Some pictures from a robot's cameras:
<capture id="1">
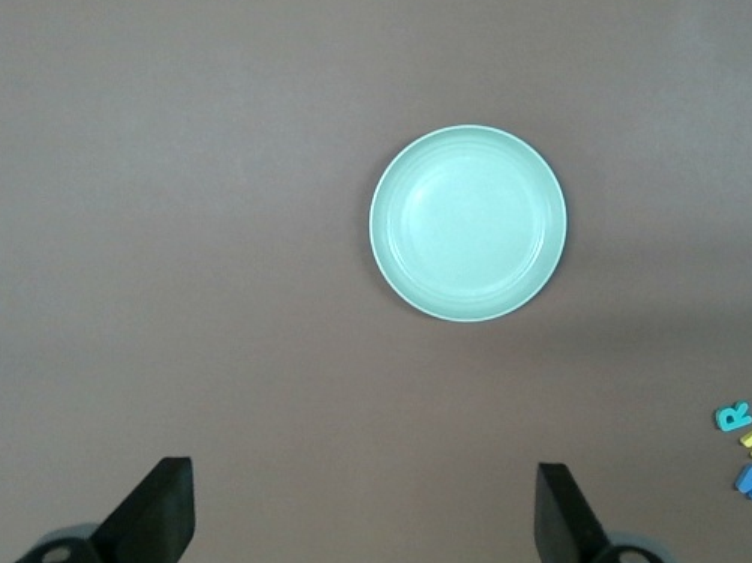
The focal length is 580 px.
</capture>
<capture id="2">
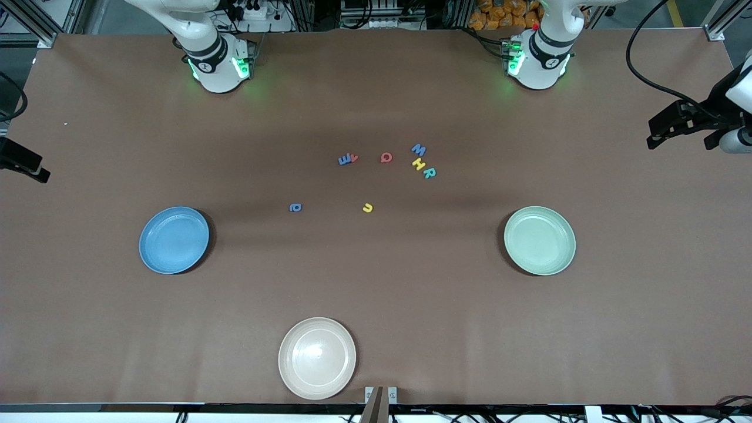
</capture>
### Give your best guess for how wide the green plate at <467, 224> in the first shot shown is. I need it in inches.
7.9

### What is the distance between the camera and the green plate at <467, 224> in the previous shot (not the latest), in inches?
24.0

